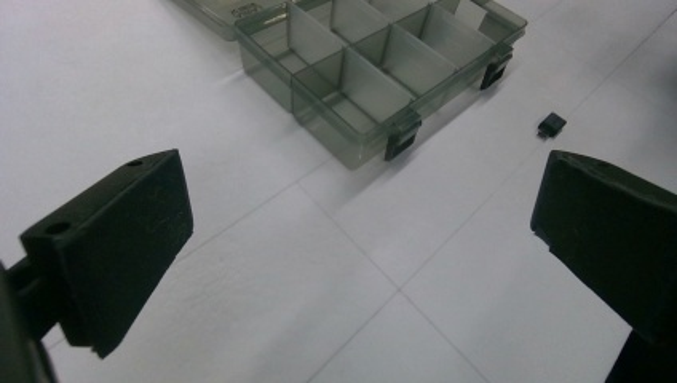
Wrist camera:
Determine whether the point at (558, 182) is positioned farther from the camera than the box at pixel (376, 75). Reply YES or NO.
NO.
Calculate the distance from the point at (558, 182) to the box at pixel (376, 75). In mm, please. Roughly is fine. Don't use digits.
One hundred seventy millimetres.
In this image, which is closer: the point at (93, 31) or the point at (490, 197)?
The point at (490, 197).
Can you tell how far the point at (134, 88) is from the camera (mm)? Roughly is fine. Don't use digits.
Two hundred fifty-one millimetres.
